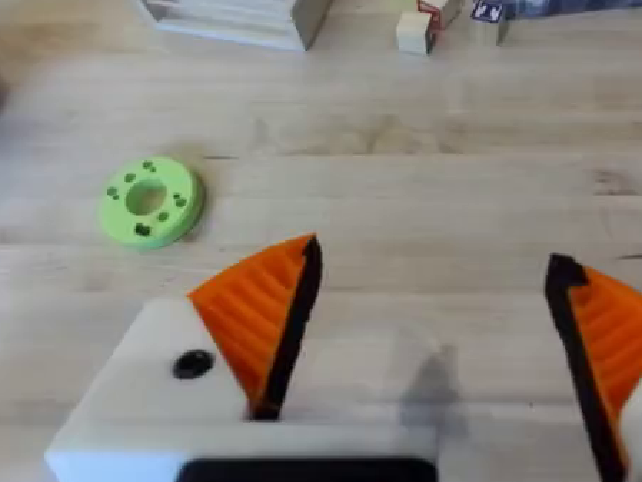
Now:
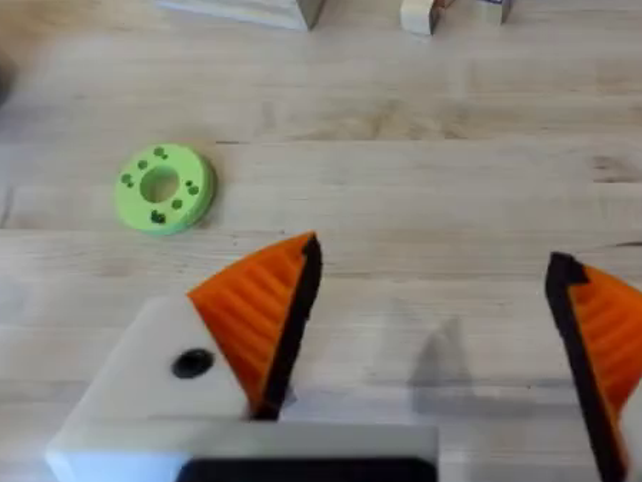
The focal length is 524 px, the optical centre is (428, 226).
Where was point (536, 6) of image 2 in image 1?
[532, 27]
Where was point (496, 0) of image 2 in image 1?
[492, 20]
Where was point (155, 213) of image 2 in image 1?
[140, 226]
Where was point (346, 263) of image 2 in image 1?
[338, 277]
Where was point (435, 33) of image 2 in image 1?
[431, 53]
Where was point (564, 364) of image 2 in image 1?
[569, 382]
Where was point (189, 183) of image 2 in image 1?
[177, 196]
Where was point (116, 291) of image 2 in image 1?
[94, 307]
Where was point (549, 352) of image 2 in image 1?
[551, 367]
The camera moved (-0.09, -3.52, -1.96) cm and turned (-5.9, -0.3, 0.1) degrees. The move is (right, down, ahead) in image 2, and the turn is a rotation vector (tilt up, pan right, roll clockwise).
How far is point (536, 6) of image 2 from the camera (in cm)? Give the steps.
In image 1: (532, 27)
Lens distortion: small
Without the rotation = (532, 27) rotated by (5.9, 0.3, -0.1) degrees = (539, -38)
Disparity in y = -38 - 6 = -44 px
Pixels from centre = -38 - 226 = -264 px
Depth = (focal length * move down - pixels from centre * move ahead) / disparity = (524 * (-3.52) - (-264) * (-1.96)) / (-44) = (-1844.48 - 517.44) / (-44) = -2361.92 / (-44) = 53.7 cm
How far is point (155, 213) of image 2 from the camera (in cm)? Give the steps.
In image 1: (140, 226)
Lens distortion: small
Without the rotation = (140, 226) rotated by (5.9, 0.3, -0.1) degrees = (142, 172)
Disparity in y = 172 - 213 = -41 px
Pixels from centre = 172 - 226 = -54 px
Depth = (focal length * move down - pixels from centre * move ahead) / disparity = (524 * (-3.52) - (-54) * (-1.96)) / (-41) = (-1844.48 - 105.84) / (-41) = -1950.32 / (-41) = 47.6 cm
